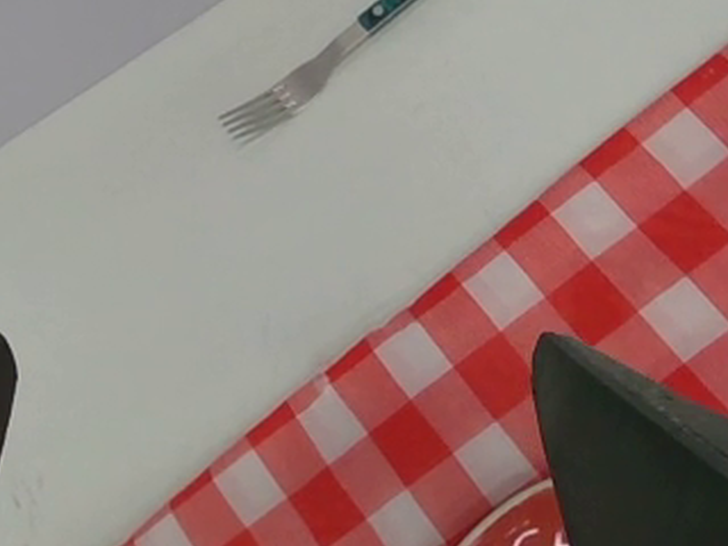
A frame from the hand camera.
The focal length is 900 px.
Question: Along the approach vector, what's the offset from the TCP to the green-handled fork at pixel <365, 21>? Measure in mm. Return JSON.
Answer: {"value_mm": 357}

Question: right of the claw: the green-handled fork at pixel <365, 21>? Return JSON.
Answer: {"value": true}

